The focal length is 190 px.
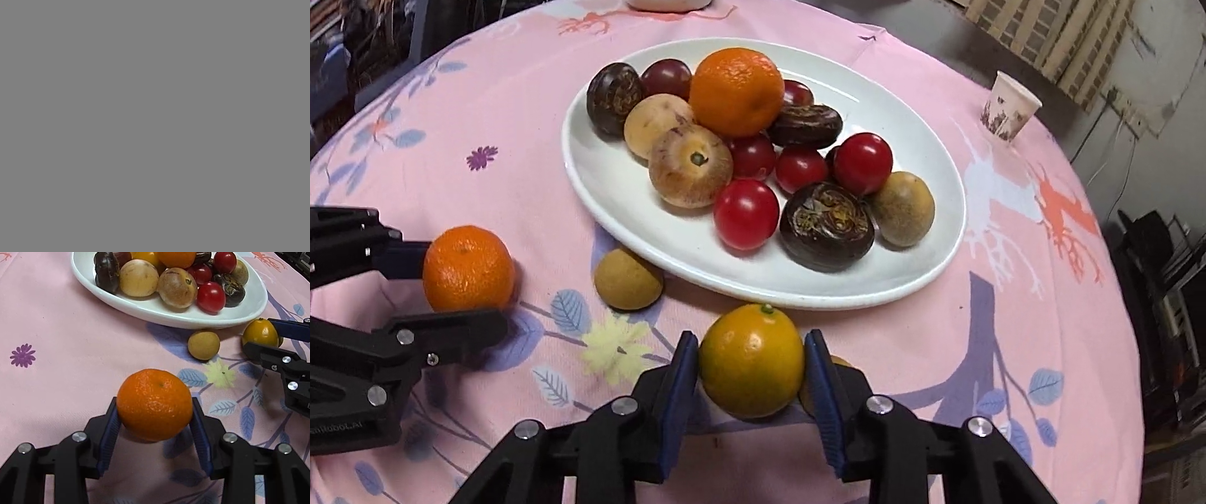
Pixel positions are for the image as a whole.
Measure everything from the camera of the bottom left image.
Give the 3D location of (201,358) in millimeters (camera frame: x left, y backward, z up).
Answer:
(-39, -156, 16)

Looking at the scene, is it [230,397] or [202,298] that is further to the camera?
[202,298]

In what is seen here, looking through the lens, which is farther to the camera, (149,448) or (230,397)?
(230,397)

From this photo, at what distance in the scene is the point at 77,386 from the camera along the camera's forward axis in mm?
132

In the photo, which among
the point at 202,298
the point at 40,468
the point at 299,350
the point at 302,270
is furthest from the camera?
the point at 302,270

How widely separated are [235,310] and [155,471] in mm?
189

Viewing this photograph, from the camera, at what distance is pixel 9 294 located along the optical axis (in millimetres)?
160

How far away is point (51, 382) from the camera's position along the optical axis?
129mm

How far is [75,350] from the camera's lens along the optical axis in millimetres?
146

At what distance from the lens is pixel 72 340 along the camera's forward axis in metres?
0.150

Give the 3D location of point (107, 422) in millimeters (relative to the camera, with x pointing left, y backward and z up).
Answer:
(24, -94, -23)

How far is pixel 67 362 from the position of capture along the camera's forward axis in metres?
0.140

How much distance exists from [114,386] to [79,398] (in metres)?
0.027

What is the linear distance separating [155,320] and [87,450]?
110mm

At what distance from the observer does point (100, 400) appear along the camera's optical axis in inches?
5.14

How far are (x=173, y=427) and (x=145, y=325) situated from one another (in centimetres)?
10.6

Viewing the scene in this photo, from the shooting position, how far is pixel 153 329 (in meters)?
0.171

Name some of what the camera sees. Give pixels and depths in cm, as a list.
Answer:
- orange mandarin (154, 404): 9.6 cm
- white oval plate (154, 315): 13.6 cm
- small tan fruit (203, 344): 14.7 cm
